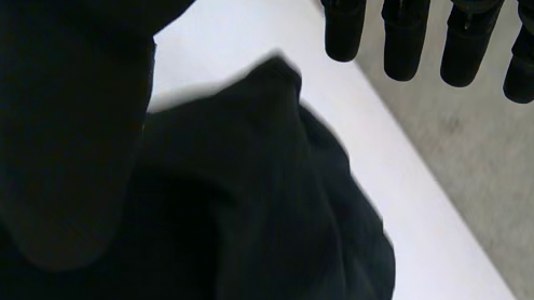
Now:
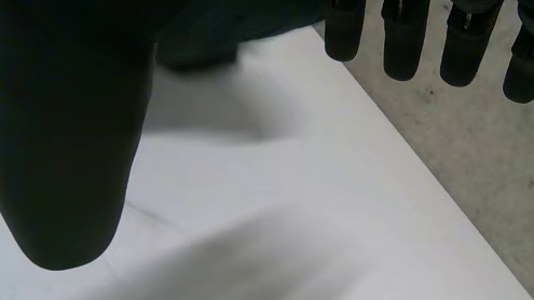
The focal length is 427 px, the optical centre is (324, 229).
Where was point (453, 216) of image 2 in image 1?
[466, 246]
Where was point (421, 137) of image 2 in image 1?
[442, 165]
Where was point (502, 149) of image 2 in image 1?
[521, 185]
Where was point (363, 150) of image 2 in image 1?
[382, 180]
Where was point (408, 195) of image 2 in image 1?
[423, 227]
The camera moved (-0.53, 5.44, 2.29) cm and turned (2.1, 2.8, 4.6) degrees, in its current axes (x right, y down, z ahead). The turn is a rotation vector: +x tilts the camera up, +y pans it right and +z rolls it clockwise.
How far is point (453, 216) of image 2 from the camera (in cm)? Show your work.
Match in image 1: (466, 246)
Lens distortion: small
Corrected for the turn = (466, 246) rotated by (-2.1, -2.8, -4.6) degrees = (445, 251)
Disparity in y = 251 - 216 = 35 px
Pixels from centre = 251 - 229 = 22 px
Depth = (focal length * move down - pixels from centre * move ahead) / disparity = (427 * 5.44 - 22 * 2.29) / 35 = (2322.88 - 50.38) / 35 = 2272.5 / 35 = 64.9 cm
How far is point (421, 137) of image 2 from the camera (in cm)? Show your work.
Match in image 1: (442, 165)
Lens distortion: small
Corrected for the turn = (442, 165) rotated by (-2.1, -2.8, -4.6) degrees = (415, 173)
Disparity in y = 173 - 137 = 36 px
Pixels from centre = 173 - 229 = -56 px
Depth = (focal length * move down - pixels from centre * move ahead) / disparity = (427 * 5.44 - (-56) * 2.29) / 36 = (2322.88 - (-128.24)) / 36 = 2451.12 / 36 = 68.1 cm
